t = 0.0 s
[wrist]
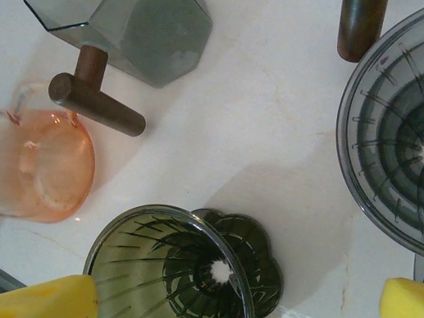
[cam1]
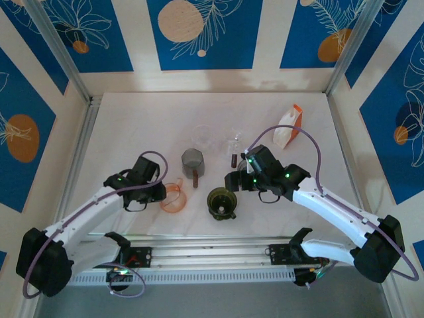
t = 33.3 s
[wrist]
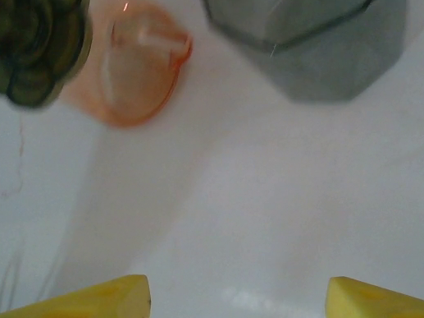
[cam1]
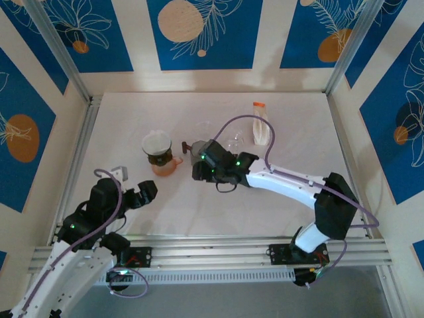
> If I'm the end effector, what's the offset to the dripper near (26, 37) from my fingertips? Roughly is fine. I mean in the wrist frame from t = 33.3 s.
About 113 mm left, 62 mm up and 115 mm forward.
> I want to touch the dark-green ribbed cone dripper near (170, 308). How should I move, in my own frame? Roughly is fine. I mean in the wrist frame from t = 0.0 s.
It's 44 mm left, 101 mm down and 82 mm forward.
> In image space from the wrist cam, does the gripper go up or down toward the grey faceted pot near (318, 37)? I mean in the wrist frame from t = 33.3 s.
I'd say up.
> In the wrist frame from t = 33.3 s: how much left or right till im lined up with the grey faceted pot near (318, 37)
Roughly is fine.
Best guess: 52 mm right.
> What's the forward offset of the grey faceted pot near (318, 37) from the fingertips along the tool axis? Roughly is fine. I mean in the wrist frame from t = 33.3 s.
Looks like 158 mm.
